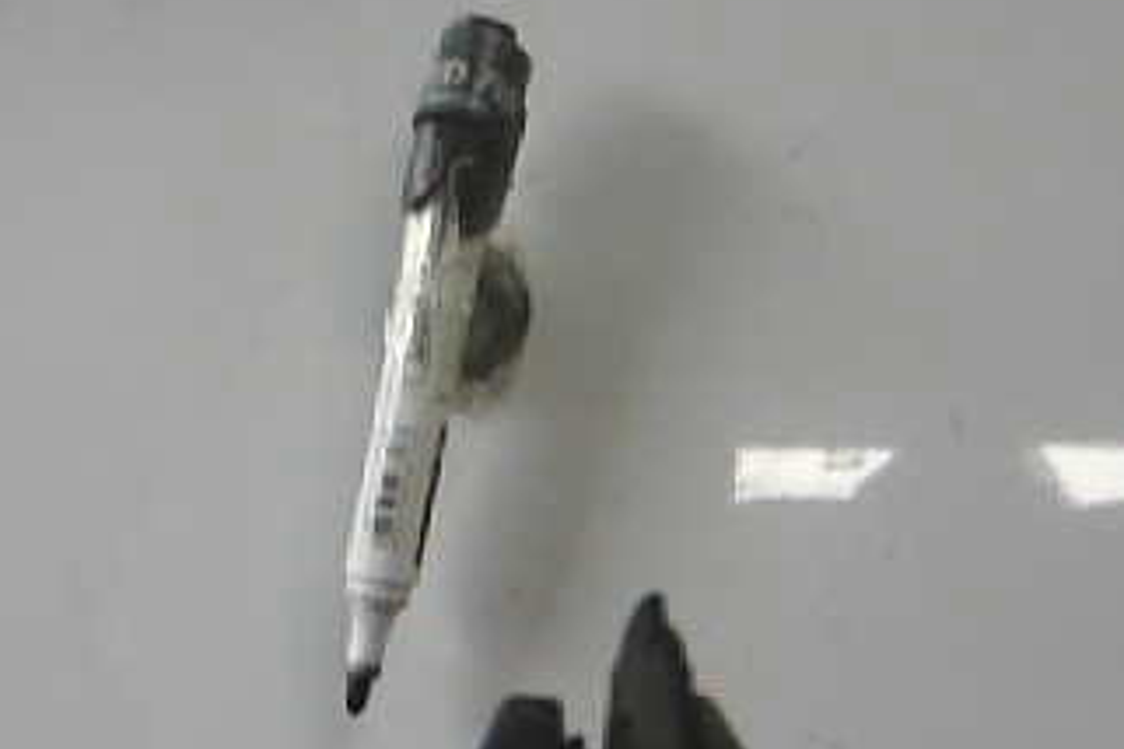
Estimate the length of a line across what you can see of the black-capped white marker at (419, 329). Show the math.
Real size ≈ 12.6 cm
Edge pixels: (346, 642), (493, 22)
Size in the image = √((493 − 346)² + (642 − 22)²) = 637 px
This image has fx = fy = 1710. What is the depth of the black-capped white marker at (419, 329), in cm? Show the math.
Distance = focal length × real size ÷ size in the image = 1710 × 12.6 ÷ 637 = 33.8 cm
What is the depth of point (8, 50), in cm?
37.3
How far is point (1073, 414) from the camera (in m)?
0.357
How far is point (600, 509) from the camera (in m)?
0.358
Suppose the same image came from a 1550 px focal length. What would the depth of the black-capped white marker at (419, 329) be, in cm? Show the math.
Distance = focal length × real size ÷ size in the image = 1550 × 12.6 ÷ 637 = 30.7 cm
